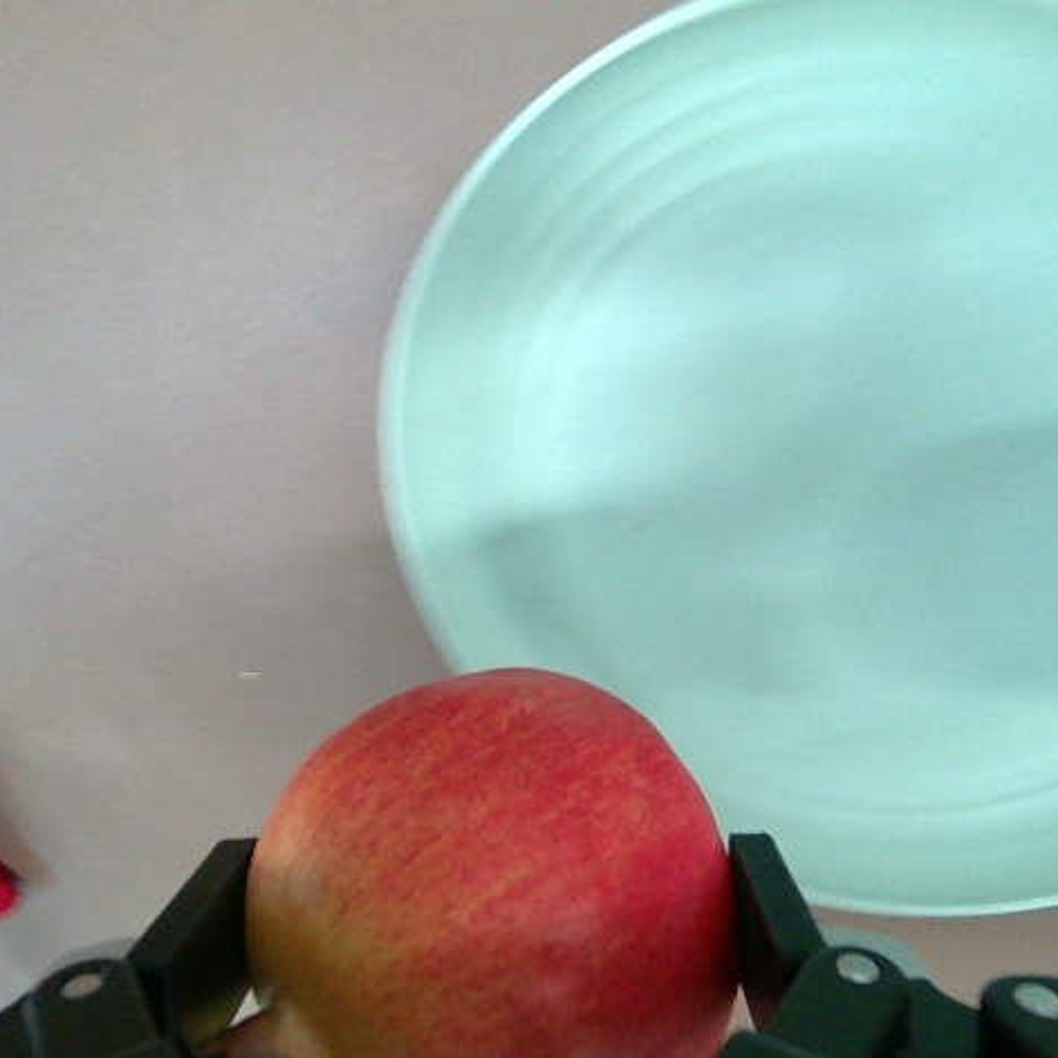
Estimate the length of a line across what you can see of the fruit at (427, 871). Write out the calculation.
Real size ≈ 7.1 cm
Opposite edges: (252, 871), (727, 871)
Size in the image = 727 - 252 = 475 px
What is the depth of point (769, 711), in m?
0.249
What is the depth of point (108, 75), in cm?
25.6
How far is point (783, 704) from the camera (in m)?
0.246
